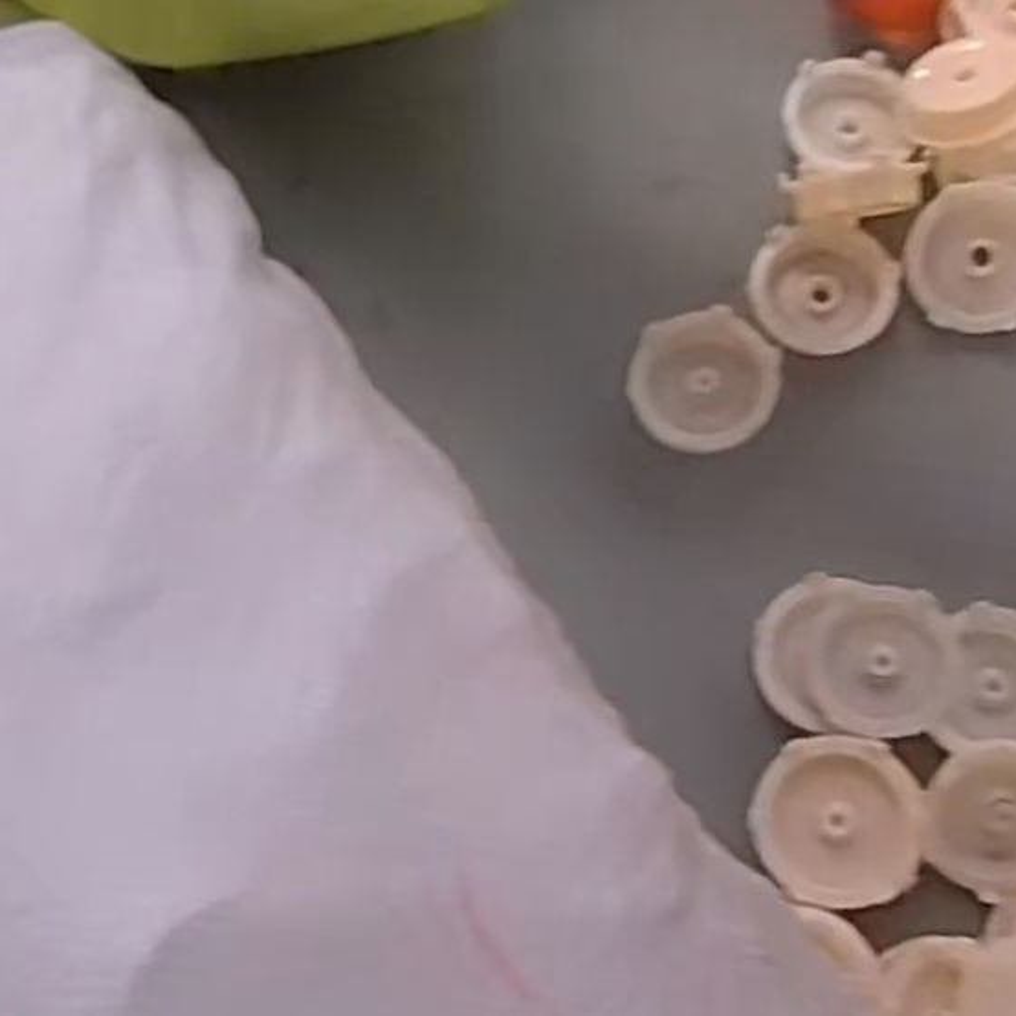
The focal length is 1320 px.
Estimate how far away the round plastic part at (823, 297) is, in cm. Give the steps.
Edge pixels: (745, 287), (901, 287)
True span ≈ 6.5 cm
Span in the image = 901 − 745 = 156 px
Distance from the camera = focal length × true span ÷ span in the image = 1320 × 6.5 ÷ 156 = 55.0 cm
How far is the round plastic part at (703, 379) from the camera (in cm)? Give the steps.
Edge pixels: (625, 379), (782, 379)
True span ≈ 6.4 cm
Span in the image = 782 − 625 = 157 px
Distance from the camera = focal length × true span ÷ span in the image = 1320 × 6.4 ÷ 157 = 53.8 cm
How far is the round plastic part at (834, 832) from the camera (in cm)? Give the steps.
Edge pixels: (747, 819), (923, 819)
True span ≈ 6.3 cm
Span in the image = 923 − 747 = 176 px
Distance from the camera = focal length × true span ÷ span in the image = 1320 × 6.3 ÷ 176 = 47.2 cm
